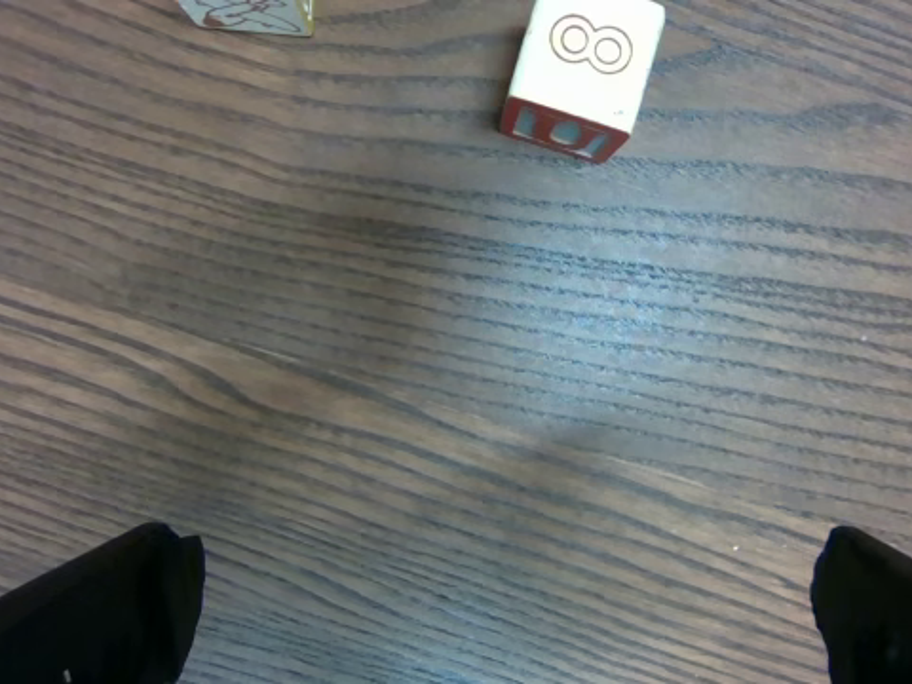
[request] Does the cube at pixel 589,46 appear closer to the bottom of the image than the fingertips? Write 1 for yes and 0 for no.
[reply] 0
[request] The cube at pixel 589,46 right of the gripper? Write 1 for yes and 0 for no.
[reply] 1
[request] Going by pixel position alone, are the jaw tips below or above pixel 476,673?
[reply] above
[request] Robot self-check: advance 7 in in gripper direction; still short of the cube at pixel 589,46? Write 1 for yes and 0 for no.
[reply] 0
